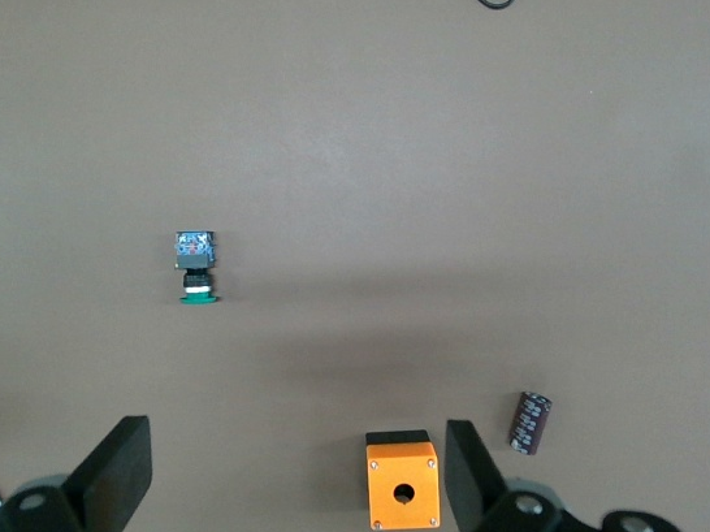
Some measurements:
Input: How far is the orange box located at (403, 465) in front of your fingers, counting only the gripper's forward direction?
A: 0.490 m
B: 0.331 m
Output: B
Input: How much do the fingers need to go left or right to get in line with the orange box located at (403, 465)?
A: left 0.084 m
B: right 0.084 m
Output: B
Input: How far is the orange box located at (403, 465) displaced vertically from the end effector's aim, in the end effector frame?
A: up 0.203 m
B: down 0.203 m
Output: B
